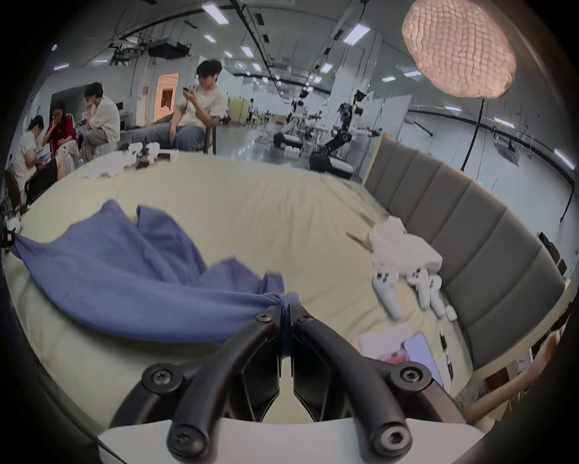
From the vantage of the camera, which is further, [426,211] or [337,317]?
[426,211]

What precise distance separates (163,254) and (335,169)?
8.194 ft

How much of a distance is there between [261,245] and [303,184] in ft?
1.558

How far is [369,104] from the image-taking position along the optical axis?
2803 millimetres

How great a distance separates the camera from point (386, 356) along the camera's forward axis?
22.8 cm

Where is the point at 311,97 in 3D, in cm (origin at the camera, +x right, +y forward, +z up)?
(82.0, 527.7, 521.5)

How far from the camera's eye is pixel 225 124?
581.6cm

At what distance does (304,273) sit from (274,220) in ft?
0.628

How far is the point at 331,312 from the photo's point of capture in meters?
0.298

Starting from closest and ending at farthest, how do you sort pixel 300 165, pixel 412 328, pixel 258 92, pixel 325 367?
pixel 325 367, pixel 412 328, pixel 300 165, pixel 258 92

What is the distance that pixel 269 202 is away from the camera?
0.569 metres

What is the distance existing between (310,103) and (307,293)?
7.245 m

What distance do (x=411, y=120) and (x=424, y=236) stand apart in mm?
8712

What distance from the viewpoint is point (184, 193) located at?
491mm

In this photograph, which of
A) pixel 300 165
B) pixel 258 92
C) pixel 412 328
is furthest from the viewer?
pixel 258 92

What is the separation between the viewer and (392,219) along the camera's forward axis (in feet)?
1.748

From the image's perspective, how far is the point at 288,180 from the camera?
30.35 inches

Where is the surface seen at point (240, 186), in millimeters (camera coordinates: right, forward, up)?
(-185, 612, 171)

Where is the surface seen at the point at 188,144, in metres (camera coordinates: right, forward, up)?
(-0.682, 0.927, 0.593)

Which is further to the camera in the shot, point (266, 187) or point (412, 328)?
point (266, 187)

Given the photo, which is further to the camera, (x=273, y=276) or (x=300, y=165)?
(x=300, y=165)

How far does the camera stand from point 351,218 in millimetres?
613

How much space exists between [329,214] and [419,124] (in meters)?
8.924
